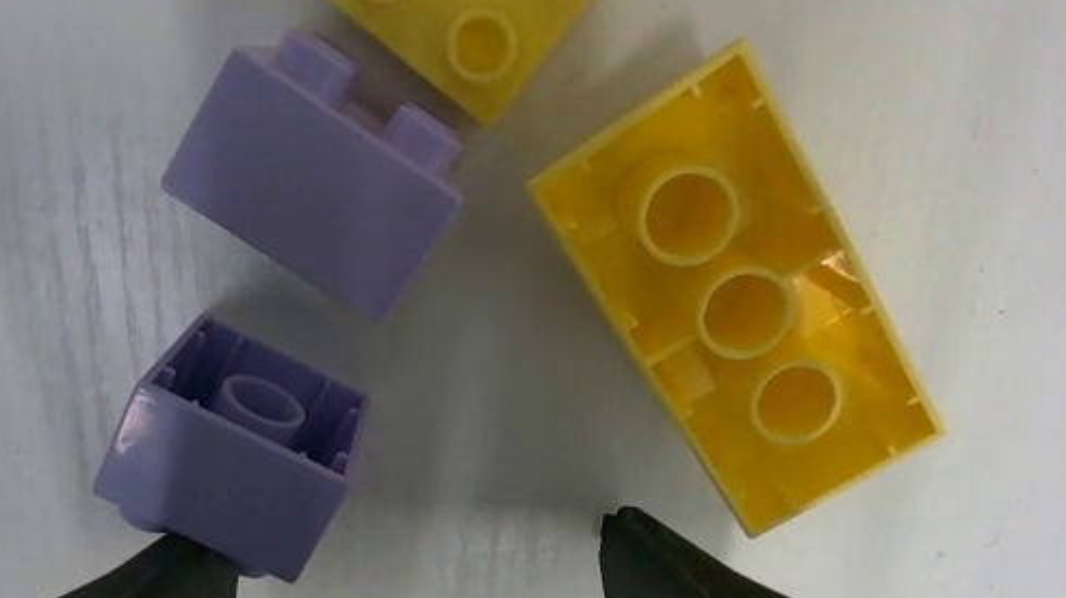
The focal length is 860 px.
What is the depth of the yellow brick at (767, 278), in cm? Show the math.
Actual size ≈ 3.1 cm
Edges: (632, 354), (846, 234)
Size in pixels = sqrt((846 - 632)^2 + (354 - 234)^2) = 245 px
Depth = focal length * actual size / size in pixels = 860 * 3.1 / 245 = 10.9 cm
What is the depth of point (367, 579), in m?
0.156
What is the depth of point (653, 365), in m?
0.118
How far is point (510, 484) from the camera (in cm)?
14.8
